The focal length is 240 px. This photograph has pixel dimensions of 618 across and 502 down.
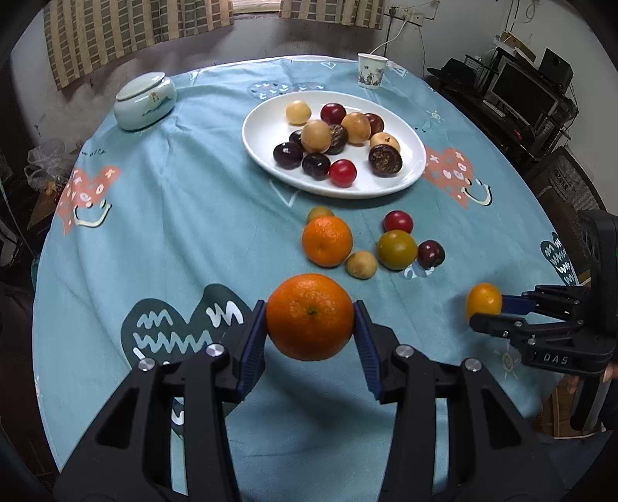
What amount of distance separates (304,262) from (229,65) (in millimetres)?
604

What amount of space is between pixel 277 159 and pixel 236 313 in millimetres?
177

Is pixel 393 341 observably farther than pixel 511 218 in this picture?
No

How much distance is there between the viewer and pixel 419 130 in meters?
0.37

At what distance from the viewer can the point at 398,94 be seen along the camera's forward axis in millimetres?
452

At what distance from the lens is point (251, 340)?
86 millimetres

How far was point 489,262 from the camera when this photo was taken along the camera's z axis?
245 mm

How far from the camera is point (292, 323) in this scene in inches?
3.89

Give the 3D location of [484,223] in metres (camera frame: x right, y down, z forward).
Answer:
(0.257, -0.033, 0.278)

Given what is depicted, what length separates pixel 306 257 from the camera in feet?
0.75

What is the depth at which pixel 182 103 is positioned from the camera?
0.37 metres

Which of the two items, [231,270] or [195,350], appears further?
[231,270]

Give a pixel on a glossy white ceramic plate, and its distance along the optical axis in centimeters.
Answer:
(410, 182), 24.6 centimeters

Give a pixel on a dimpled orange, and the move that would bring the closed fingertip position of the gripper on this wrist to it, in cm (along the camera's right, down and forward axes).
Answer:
(310, 317), offset (0.1, -0.4, -3.2)

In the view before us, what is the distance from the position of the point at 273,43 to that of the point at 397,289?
113.5 cm

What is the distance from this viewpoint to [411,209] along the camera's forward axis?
270 millimetres

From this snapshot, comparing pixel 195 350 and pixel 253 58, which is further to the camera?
pixel 253 58

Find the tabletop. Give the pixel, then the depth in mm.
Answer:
[185,216], 235 mm

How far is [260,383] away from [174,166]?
0.929 ft

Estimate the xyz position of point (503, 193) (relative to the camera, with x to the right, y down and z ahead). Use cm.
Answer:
(35.3, -9.5, 31.8)
